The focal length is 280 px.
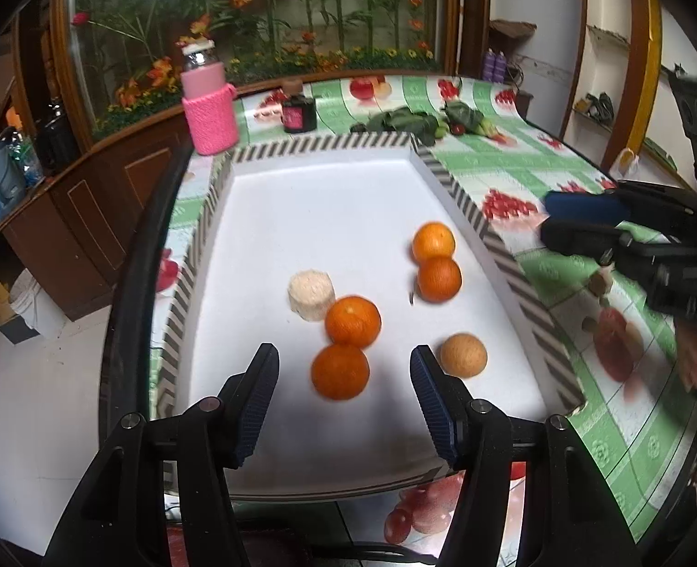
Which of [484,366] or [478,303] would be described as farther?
[478,303]

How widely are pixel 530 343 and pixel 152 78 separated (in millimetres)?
1263

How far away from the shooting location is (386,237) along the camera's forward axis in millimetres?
218

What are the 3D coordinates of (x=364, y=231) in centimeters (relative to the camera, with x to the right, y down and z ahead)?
(1.2, -4.1, 22.3)

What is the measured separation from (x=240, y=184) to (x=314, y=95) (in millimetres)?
292

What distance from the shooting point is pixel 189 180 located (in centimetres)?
30.0

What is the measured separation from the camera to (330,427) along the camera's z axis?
12.7 centimetres

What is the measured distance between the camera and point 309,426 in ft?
0.42

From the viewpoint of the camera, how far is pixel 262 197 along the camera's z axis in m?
0.26

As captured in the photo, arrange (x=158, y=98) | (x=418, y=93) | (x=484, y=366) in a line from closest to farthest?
(x=484, y=366) → (x=418, y=93) → (x=158, y=98)

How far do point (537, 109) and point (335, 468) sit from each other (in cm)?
188.1

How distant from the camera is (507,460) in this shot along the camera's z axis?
5.2 cm

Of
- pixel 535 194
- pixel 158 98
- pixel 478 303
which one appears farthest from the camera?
pixel 158 98

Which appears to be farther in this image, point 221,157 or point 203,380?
point 221,157

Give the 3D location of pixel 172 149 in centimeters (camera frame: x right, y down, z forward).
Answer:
(-67.6, -52.1, 85.2)

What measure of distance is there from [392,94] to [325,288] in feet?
1.61

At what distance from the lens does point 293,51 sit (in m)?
0.84

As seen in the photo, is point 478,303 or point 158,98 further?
point 158,98

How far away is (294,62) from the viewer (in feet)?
2.87

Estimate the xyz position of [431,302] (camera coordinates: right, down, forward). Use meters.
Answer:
(0.053, 0.012, 0.177)

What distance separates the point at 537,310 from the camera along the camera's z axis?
14.0 centimetres

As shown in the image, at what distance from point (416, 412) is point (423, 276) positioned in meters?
0.08

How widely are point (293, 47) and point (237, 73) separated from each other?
248mm
